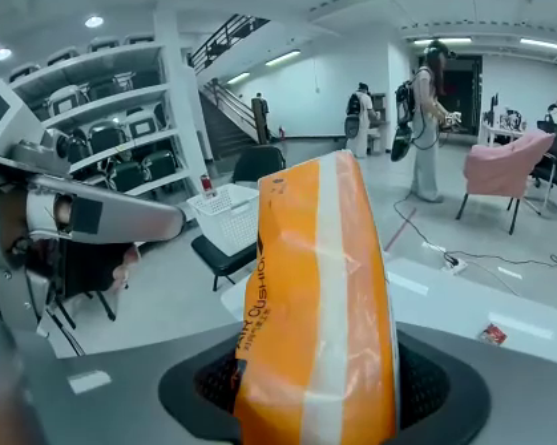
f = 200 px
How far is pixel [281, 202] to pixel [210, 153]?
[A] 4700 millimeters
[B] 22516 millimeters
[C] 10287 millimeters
A
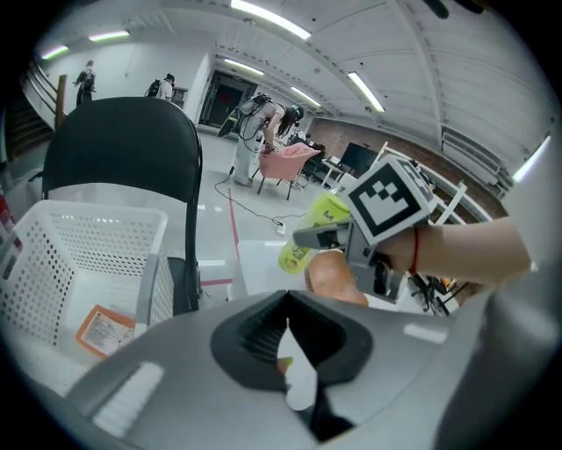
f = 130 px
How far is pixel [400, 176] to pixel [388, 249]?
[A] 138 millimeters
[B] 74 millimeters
B
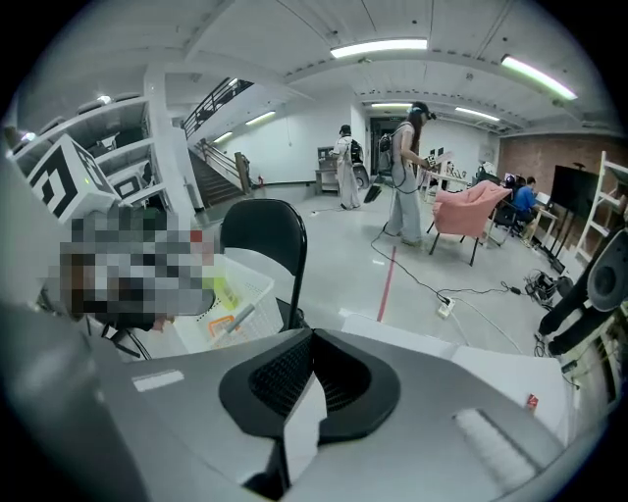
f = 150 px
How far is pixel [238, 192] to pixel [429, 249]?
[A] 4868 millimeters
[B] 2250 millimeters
A
